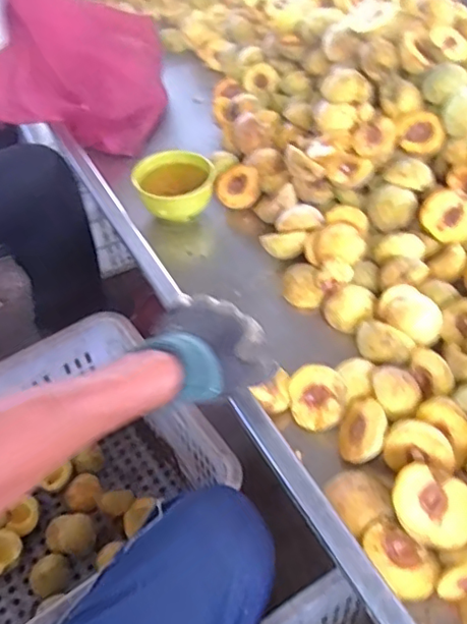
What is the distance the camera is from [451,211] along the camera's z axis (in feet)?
2.30

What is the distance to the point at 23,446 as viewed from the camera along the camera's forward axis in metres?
0.40

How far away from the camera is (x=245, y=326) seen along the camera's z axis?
1.815 ft

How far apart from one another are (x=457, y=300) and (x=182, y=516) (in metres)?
0.39

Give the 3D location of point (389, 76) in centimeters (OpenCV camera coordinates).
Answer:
(21.3, -32.1, 78.4)

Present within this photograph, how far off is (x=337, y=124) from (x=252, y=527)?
1.759 feet

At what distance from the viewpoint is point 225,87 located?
98.6 cm

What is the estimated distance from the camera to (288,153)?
2.483ft

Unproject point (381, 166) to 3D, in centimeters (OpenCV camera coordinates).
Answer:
(19.5, -19.2, 76.3)

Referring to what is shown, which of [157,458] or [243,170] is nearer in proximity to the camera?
[243,170]

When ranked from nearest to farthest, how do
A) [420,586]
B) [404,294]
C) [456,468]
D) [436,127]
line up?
1. [420,586]
2. [456,468]
3. [404,294]
4. [436,127]

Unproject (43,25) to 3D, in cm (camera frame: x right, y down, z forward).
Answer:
(-29.9, -44.9, 89.9)

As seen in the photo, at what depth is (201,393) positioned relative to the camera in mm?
481

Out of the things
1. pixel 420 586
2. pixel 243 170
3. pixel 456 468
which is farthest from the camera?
pixel 243 170

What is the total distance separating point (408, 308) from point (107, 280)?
789 millimetres

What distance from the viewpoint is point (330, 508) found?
50.3cm

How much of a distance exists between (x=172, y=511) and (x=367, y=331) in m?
0.27

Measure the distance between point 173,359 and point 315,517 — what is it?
0.18 meters

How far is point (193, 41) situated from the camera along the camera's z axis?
112.7cm

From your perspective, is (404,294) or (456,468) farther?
(404,294)

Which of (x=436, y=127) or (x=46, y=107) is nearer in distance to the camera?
(x=436, y=127)

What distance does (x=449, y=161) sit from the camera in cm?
74.2

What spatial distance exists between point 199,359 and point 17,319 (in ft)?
2.86
